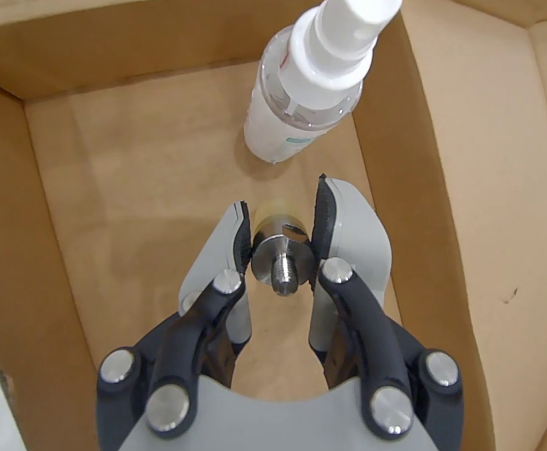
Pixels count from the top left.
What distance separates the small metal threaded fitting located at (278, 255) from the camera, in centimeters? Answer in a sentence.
From the lens, the small metal threaded fitting located at (278, 255) is about 10.6 cm away.
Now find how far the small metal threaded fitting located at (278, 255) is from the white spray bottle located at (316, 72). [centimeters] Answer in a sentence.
A straight line from the white spray bottle located at (316, 72) to the small metal threaded fitting located at (278, 255) would be 6.1 cm long.
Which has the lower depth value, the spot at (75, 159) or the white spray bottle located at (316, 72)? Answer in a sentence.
For the spot at (75, 159) versus the white spray bottle located at (316, 72), closer to the camera is the white spray bottle located at (316, 72).
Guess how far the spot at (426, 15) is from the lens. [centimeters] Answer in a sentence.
The camera sees the spot at (426, 15) at a depth of 14.6 cm.
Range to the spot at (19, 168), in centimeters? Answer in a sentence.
The camera is separated from the spot at (19, 168) by 16.2 cm.
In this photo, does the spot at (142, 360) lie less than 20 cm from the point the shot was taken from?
Yes.
